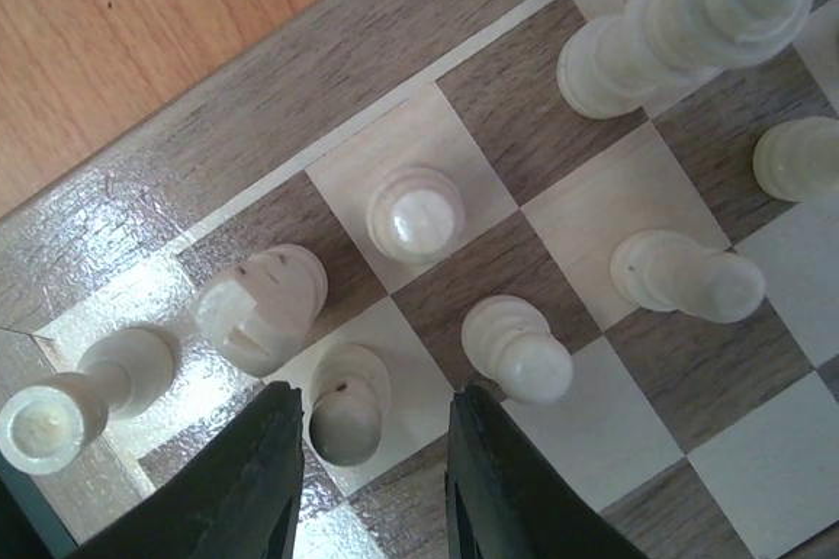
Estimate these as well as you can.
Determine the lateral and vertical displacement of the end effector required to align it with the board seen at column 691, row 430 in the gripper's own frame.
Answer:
62 millimetres to the right / 16 millimetres down
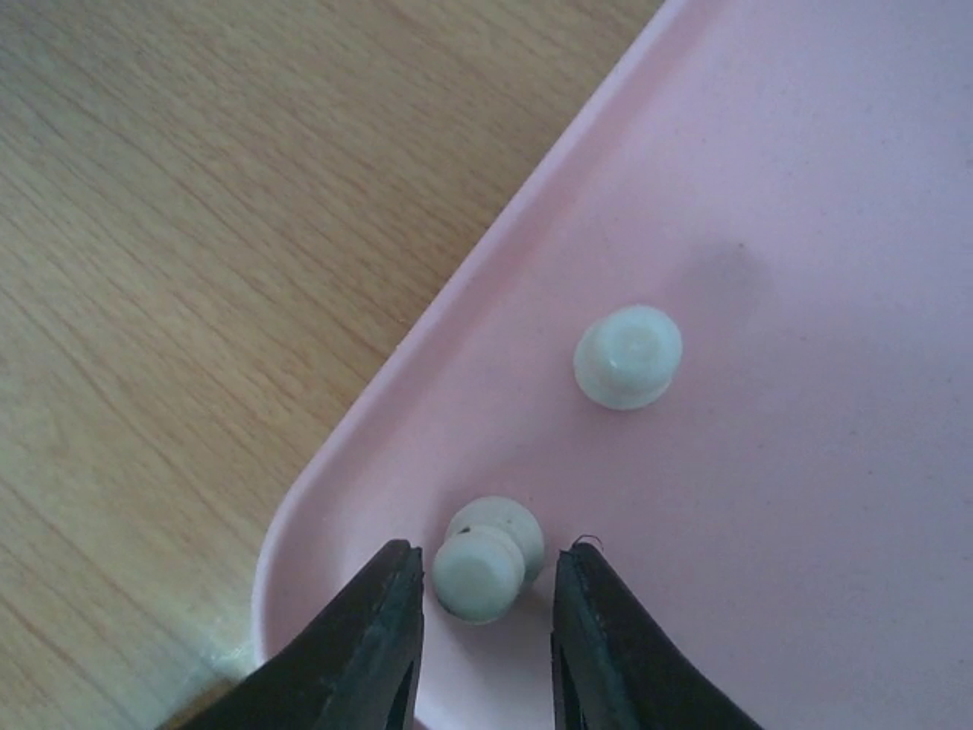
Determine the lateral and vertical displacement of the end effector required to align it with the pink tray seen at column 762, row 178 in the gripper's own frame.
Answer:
44 millimetres to the right / 57 millimetres up
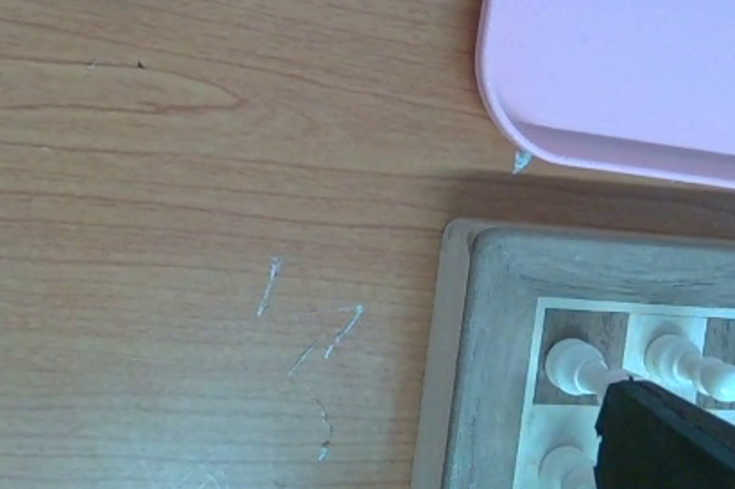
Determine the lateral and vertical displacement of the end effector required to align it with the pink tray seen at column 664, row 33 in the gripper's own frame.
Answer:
136 millimetres to the right / 14 millimetres up
